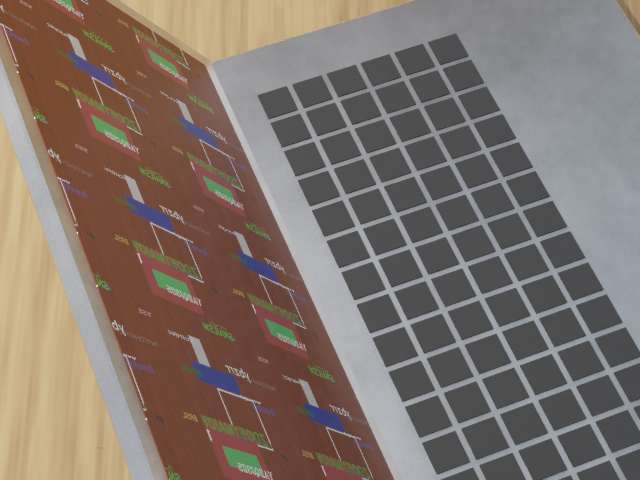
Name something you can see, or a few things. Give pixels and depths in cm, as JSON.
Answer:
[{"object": "laptop", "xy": [346, 237], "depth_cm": 73.7}]

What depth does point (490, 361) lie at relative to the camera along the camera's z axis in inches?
27.58

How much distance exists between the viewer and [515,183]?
0.75 meters

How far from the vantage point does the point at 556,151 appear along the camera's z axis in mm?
765

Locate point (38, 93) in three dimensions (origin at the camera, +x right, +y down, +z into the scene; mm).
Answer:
(-109, -57, 592)

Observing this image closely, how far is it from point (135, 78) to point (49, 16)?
0.184ft

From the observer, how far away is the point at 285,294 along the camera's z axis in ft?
2.25

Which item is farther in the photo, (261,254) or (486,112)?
(486,112)

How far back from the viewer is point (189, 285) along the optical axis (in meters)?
0.60

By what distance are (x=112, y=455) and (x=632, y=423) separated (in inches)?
9.17

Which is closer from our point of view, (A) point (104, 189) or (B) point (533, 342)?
(A) point (104, 189)

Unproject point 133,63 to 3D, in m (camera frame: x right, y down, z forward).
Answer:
(-0.085, -0.080, 0.699)

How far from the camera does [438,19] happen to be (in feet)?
2.66

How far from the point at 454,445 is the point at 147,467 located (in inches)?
8.60

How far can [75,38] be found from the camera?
0.66 metres

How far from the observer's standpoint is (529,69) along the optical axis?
0.79 metres

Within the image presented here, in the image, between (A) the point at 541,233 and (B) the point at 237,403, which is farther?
(A) the point at 541,233

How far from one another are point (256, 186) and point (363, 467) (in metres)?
0.16
